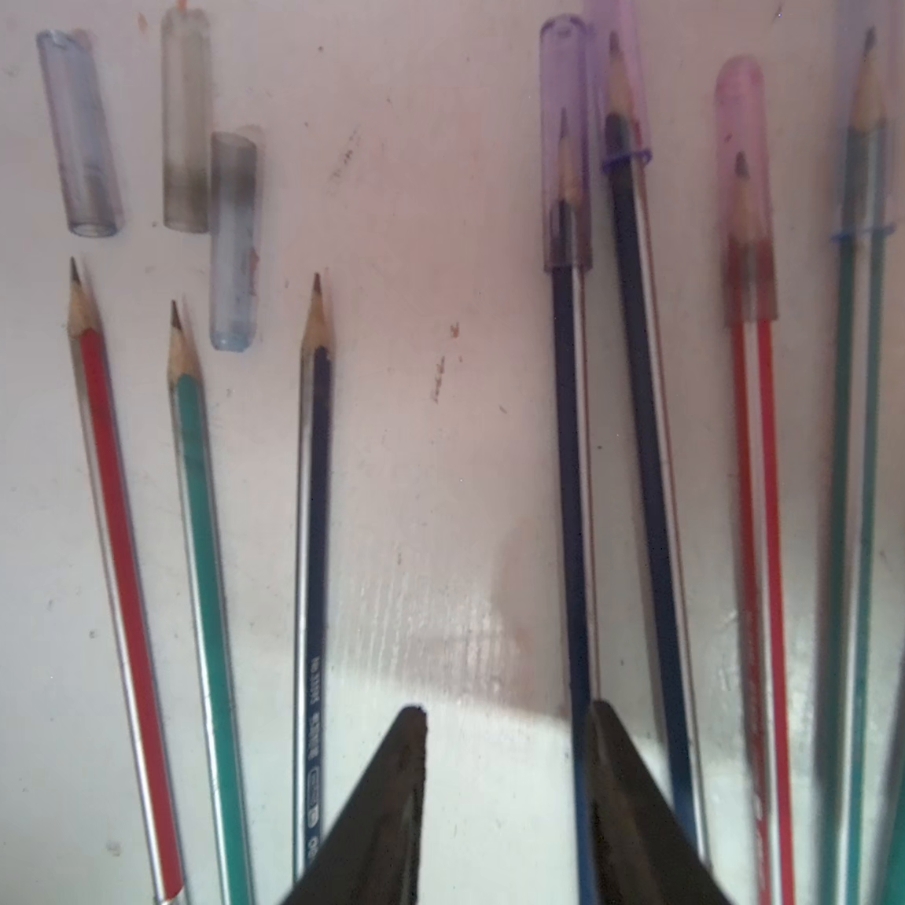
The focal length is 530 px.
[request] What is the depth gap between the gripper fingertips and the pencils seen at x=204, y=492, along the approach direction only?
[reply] About 5.7 centimeters.
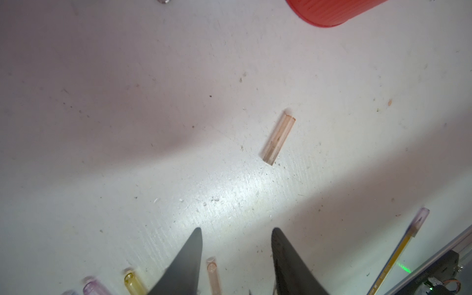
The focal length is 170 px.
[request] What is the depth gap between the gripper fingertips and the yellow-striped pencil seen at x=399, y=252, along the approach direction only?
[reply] About 10.6 centimeters.
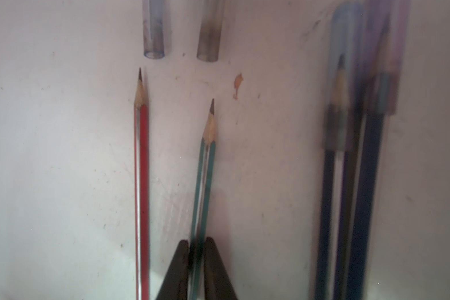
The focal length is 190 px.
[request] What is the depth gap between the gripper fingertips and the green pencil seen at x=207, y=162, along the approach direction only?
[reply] About 1.8 centimeters.
